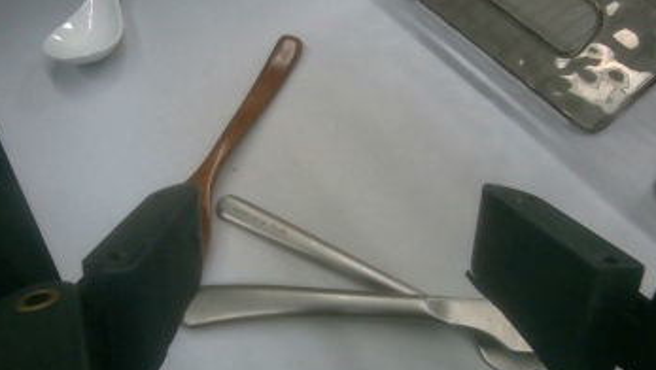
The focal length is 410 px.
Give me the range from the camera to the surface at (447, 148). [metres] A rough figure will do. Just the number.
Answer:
0.23
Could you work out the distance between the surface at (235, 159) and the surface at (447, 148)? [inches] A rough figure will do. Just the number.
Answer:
4
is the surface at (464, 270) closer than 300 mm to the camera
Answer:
yes
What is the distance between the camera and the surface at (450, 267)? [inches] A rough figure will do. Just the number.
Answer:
8
